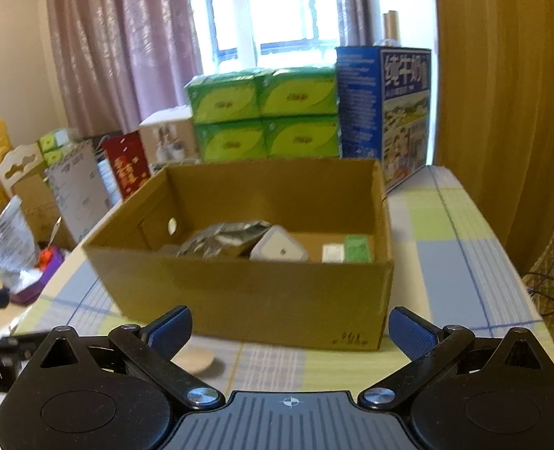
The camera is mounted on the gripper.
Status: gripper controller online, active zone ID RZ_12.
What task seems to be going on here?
Items seem to be getting packed into or taken out of an open box on a table.
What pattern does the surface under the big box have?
It has broad stripes in pale blue and cream or greenish tones.
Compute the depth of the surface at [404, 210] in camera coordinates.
50.4 centimetres
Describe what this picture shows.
A black two-fingered gripper faces an open brown cardboard box holding a few items on a striped surface, with green packages, a tall blue carton and a curtained window behind it.
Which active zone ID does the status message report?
The active zone ID is RZ_12.
